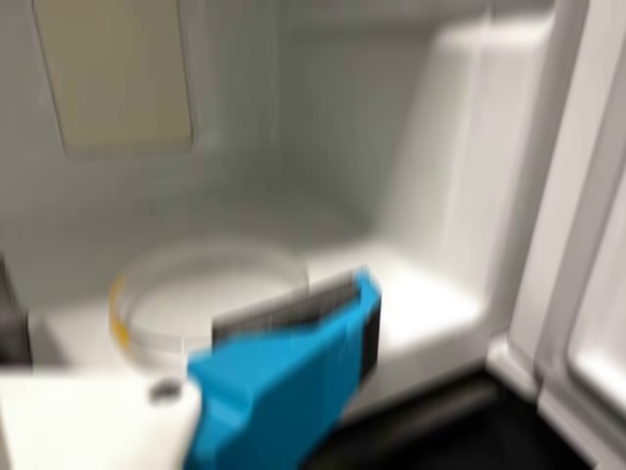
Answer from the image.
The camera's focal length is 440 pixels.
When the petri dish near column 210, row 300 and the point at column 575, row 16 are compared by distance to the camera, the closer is the point at column 575, row 16.
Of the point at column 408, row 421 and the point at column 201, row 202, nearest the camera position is the point at column 408, row 421.
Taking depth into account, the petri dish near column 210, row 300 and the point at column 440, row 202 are 13.9 cm apart.
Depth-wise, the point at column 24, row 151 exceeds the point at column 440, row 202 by 10.6 cm.
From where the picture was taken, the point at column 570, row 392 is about 19.8 cm away.
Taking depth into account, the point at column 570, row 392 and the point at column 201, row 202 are 31.1 cm apart.
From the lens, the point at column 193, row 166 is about 42.0 cm away.
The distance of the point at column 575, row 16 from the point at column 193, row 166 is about 32.9 cm.
